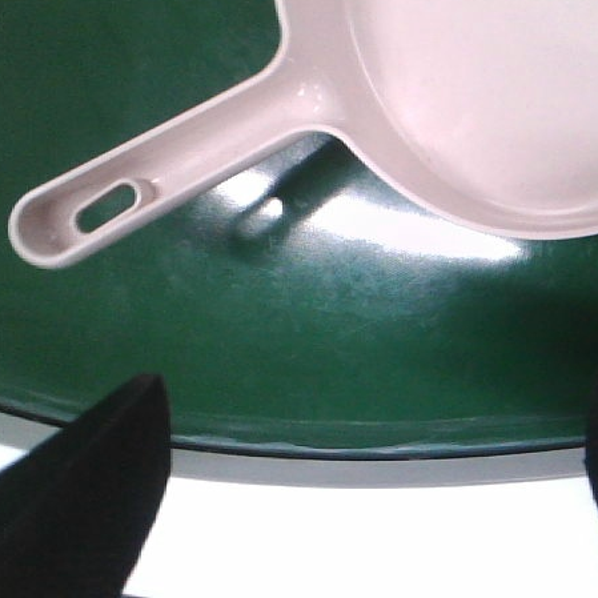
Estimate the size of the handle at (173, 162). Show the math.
Real size ≈ 12.4 cm
Edge pixels: (14, 247), (306, 93)
Size in pixels = √((306 − 14)² + (247 − 93)²) = 330 px
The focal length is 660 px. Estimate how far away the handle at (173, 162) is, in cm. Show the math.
Distance = focal length × real size / size in pixels = 660 × 12.4 / 330 = 24.8 cm
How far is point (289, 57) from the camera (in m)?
0.26
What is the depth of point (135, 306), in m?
0.35
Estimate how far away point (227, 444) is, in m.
0.34
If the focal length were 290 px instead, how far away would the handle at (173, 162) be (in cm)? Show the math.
Distance = focal length × real size / size in pixels = 290 × 12.4 / 330 = 10.9 cm
